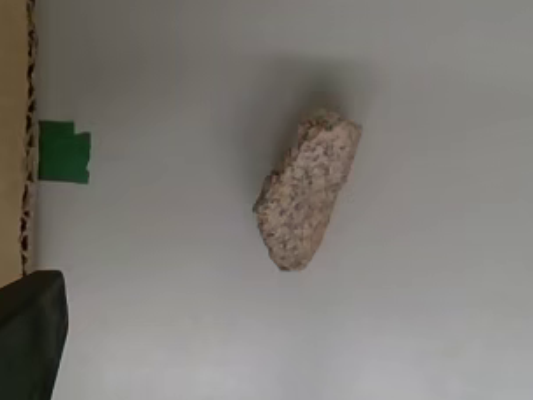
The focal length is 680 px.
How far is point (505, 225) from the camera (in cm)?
28.0
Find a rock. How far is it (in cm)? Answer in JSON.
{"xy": [295, 206], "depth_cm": 25.7}
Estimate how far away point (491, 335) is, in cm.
29.0
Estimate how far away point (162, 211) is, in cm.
28.9
